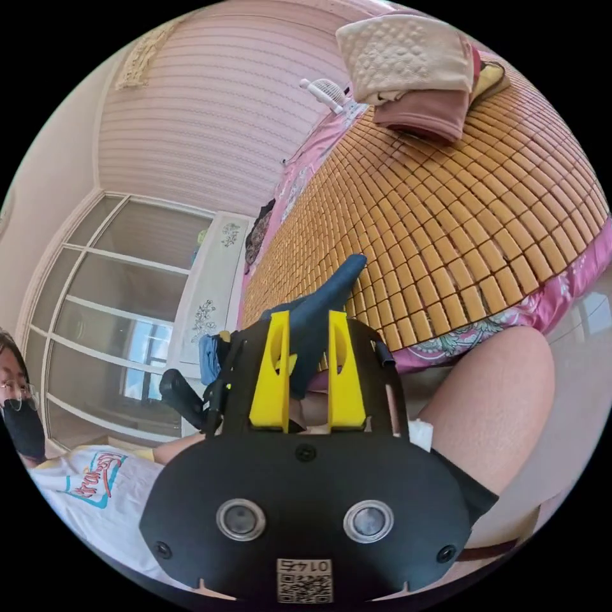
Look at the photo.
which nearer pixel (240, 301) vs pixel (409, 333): pixel (409, 333)
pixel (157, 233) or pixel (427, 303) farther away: pixel (157, 233)
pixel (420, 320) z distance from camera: 8.5 inches
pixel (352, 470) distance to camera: 1.5 inches
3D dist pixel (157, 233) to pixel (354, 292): 96.8 inches
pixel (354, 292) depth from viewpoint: 13.4 inches
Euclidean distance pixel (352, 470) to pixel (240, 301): 71.0 inches
